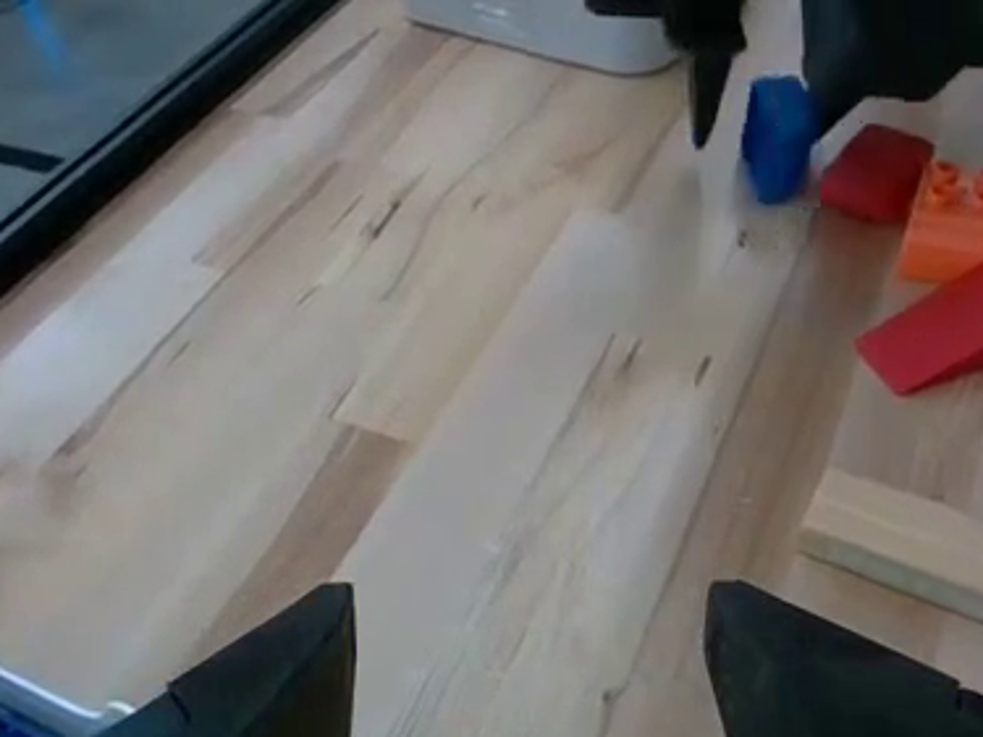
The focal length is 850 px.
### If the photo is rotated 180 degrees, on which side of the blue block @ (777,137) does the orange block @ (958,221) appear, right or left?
Left

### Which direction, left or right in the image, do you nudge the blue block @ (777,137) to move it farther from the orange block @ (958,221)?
Left

